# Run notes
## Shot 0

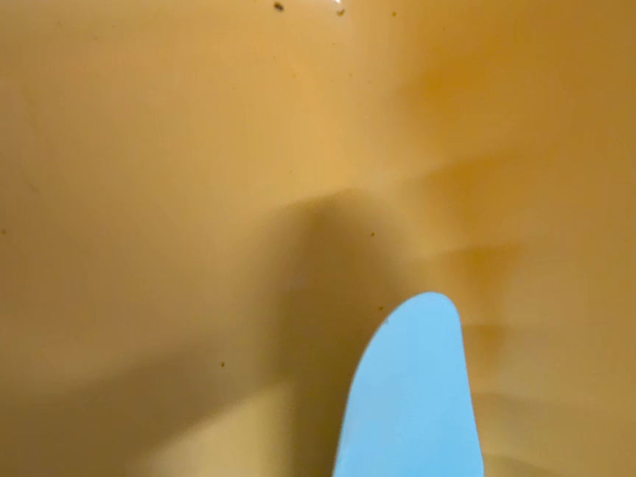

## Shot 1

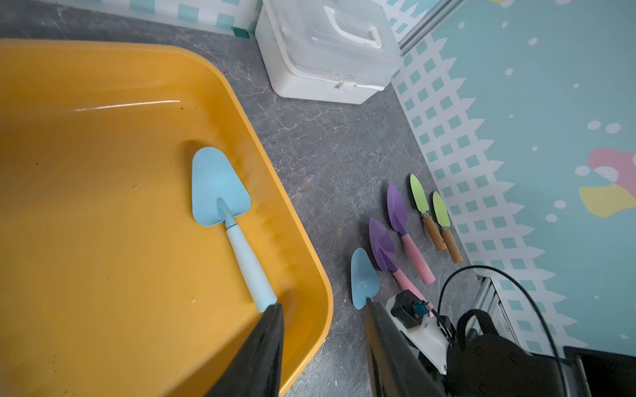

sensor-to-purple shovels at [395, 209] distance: 0.511 metres
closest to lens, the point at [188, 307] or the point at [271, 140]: the point at [188, 307]
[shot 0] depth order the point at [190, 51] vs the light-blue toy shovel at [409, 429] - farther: the light-blue toy shovel at [409, 429]
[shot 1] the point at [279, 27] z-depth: 0.348 metres
